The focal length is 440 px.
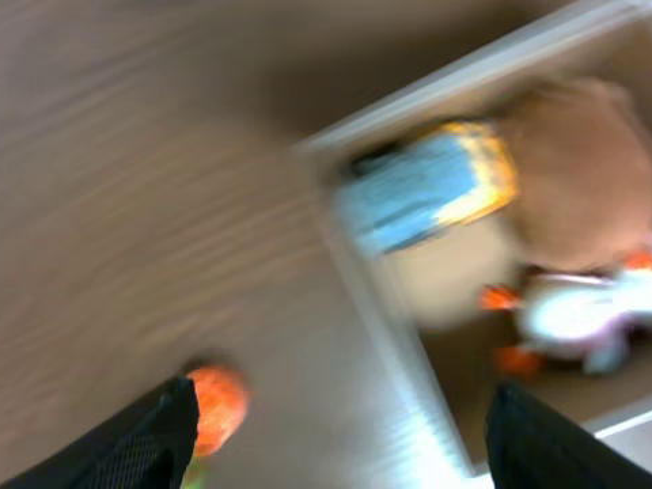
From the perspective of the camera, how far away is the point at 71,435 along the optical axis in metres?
0.341

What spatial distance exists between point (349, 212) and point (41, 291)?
0.262 m

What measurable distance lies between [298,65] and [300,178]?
0.274ft

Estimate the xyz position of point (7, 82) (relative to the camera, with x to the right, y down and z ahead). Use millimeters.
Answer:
(-254, -129, 352)

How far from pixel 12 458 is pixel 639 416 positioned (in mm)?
426

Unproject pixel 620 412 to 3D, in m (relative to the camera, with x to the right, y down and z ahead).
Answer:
(0.138, 0.079, 0.203)

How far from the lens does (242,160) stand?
1.077 ft

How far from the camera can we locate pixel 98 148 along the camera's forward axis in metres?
0.342

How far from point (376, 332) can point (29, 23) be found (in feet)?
1.192

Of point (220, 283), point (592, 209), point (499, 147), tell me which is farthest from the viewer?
point (220, 283)

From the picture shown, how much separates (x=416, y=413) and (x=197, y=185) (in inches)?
9.07

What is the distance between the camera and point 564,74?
0.831 feet

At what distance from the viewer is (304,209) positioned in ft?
1.058

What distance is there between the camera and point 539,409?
0.076m

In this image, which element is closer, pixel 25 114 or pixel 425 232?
pixel 425 232

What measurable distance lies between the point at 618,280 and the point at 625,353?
4.2 centimetres

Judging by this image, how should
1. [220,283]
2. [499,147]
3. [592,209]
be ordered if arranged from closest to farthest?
[592,209] → [499,147] → [220,283]

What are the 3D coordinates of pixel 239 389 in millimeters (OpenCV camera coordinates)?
(-64, 107, 326)

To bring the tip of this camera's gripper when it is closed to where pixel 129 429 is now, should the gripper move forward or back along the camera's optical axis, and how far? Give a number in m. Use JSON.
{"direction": "back", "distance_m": 0.024}

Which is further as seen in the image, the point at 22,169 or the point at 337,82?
the point at 22,169

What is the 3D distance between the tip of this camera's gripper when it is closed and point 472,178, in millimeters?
175

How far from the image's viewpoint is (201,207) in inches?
13.05

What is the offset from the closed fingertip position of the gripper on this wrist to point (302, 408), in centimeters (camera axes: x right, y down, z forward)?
(-1.8, 8.5, 22.6)

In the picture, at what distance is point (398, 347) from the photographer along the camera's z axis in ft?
1.028

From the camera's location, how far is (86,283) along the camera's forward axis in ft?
1.119

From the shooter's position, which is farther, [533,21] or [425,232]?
[533,21]

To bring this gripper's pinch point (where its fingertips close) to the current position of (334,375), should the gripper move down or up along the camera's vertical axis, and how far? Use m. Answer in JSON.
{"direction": "down", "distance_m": 0.061}
